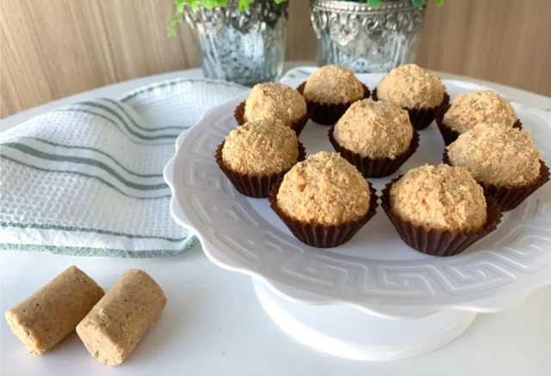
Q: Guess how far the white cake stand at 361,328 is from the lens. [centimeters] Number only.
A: 29.2
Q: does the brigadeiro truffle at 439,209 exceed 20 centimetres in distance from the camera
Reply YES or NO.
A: YES
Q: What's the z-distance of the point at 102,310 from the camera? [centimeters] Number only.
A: 28.5
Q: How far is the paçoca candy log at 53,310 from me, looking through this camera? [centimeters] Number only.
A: 29.1
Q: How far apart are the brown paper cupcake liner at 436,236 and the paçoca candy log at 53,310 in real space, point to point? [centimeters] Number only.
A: 14.8
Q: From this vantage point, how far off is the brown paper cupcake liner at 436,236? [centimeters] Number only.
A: 27.7
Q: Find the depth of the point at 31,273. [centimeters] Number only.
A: 32.9
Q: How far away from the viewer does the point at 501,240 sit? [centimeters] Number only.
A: 28.6
